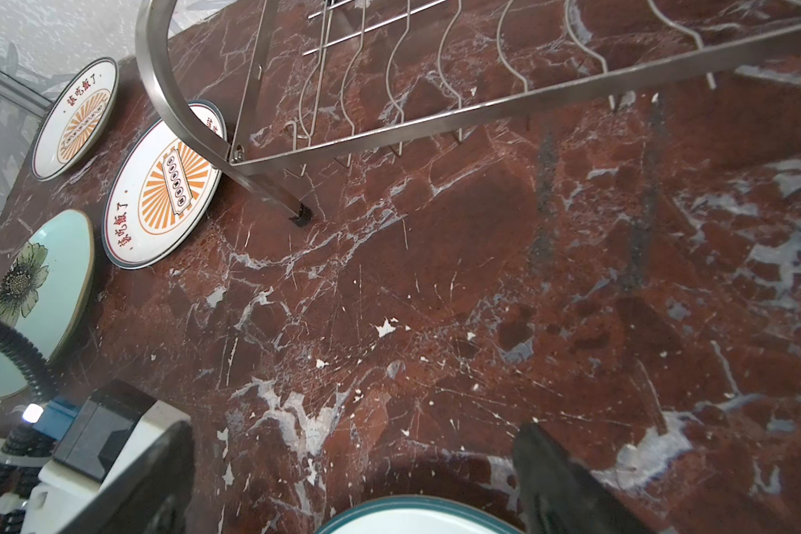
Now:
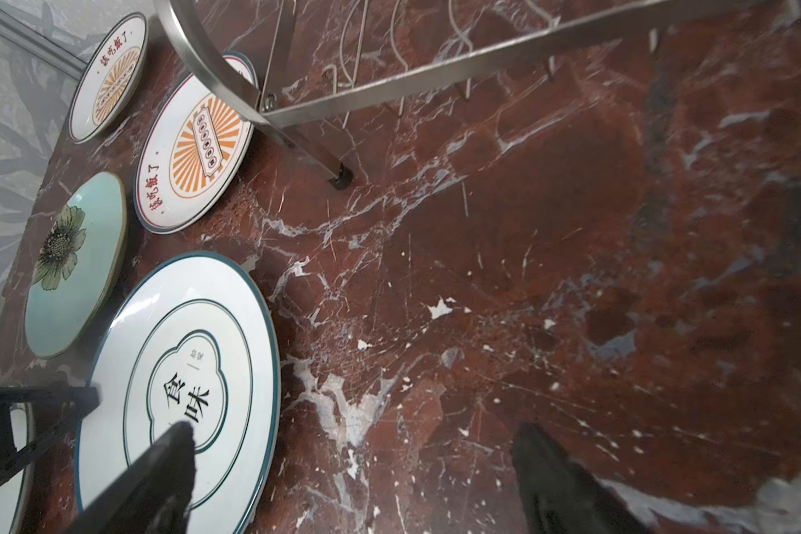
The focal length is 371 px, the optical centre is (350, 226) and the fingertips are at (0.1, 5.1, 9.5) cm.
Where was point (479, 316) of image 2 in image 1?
[417, 332]
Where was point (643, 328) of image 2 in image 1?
[538, 335]
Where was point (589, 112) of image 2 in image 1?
[498, 164]
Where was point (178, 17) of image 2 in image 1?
[159, 80]
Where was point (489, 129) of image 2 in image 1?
[423, 176]
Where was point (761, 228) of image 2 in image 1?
[615, 255]
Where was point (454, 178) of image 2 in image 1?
[396, 216]
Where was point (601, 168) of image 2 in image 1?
[507, 209]
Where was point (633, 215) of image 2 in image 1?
[530, 246]
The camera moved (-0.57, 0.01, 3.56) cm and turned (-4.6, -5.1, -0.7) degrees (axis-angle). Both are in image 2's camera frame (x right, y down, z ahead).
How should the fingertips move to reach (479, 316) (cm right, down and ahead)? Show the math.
In image 1: (417, 332)
Lens distortion: small
With the camera's turn undone = (417, 332) rotated by (4.6, 5.1, 0.7) degrees = (449, 303)
Shift in x = 449 − 479 = -30 px
Pixels from centre = 449 − 350 = 99 px
Depth = (focal length × move right − pixels from centre × move ahead) ÷ shift = (371 × (-0.57) − 99 × 3.56) ÷ (-30) = (-211.47 − 352.44) ÷ (-30) = -563.91 ÷ (-30) = 18.8 cm
Right of the camera ≈ 6.5 cm
Down from the camera ≈ 4.2 cm
From the fingertips = (right, down, depth) − fingertips = (6.5, 4.2, 18.8) − (0.1, 5.1, 9.5) = (6.4, -0.9, 9.3) cm
Is that point where the fingertips would close? no
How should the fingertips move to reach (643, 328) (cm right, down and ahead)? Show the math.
In image 1: (538, 335)
Lens distortion: small
With the camera's turn undone = (538, 335) rotated by (4.6, 5.1, 0.7) degrees = (576, 310)
Shift in x = 576 − 643 = -67 px
Pixels from centre = 576 − 350 = 226 px
Depth = (focal length × move right − pixels from centre × move ahead) ÷ shift = (371 × (-0.57) − 226 × 3.56) ÷ (-67) = (-211.47 − 804.56) ÷ (-67) = -1016.03 ÷ (-67) = 15.2 cm
Right of the camera ≈ 12.0 cm
Down from the camera ≈ 3.9 cm
From the fingertips = (right, down, depth) − fingertips = (12.0, 3.9, 15.2) − (0.1, 5.1, 9.5) = (11.9, -1.2, 5.7) cm
Is that point where the fingertips would close? no
